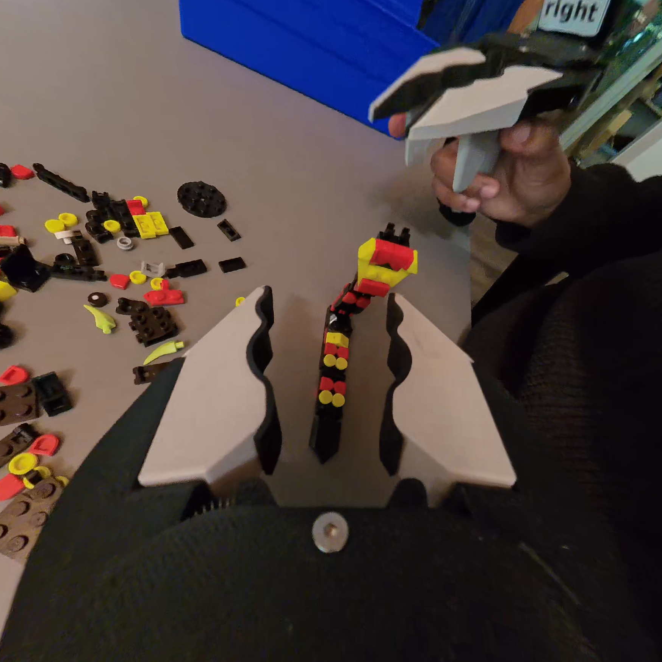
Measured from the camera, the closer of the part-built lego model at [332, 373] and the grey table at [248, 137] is the part-built lego model.
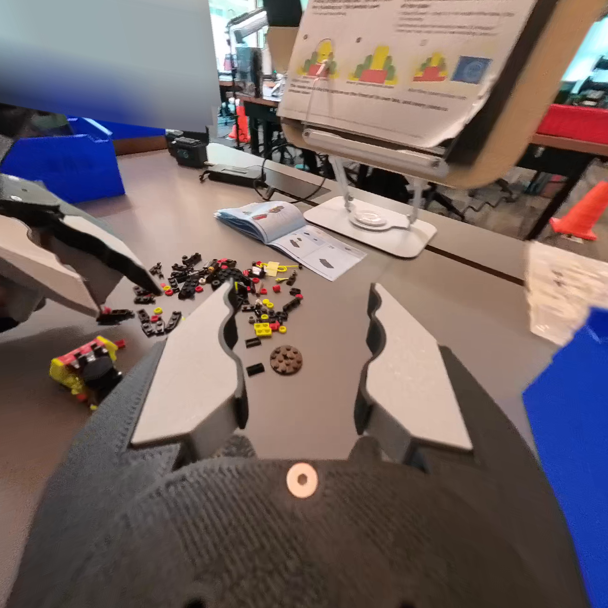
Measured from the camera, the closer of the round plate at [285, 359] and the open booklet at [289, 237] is the round plate.
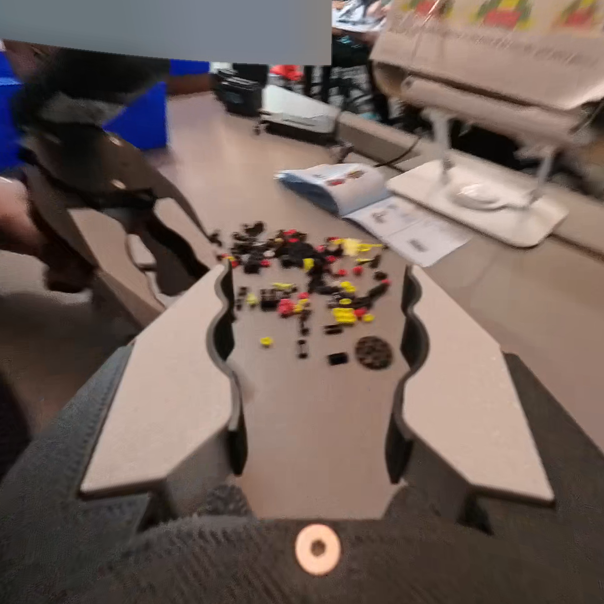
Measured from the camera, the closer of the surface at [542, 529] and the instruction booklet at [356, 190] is the surface at [542, 529].
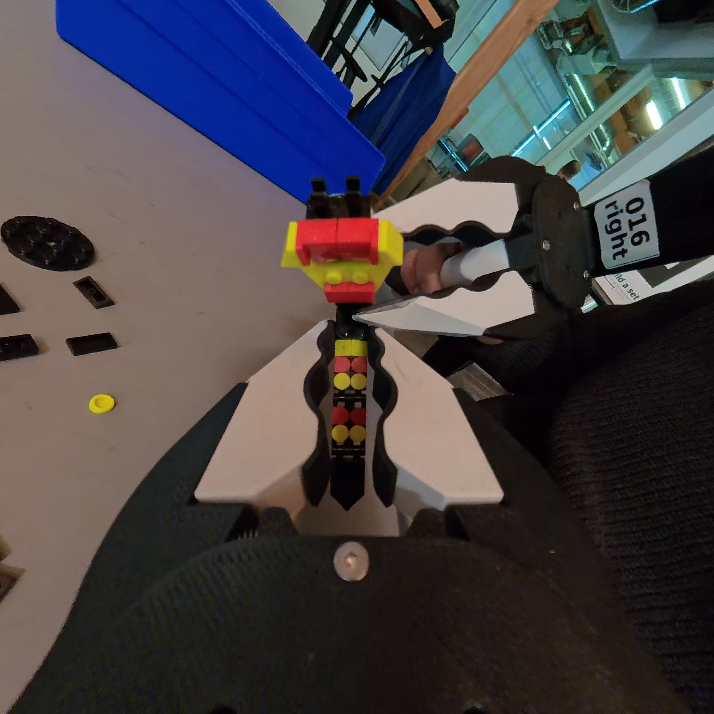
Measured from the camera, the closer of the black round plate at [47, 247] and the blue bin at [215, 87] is the black round plate.
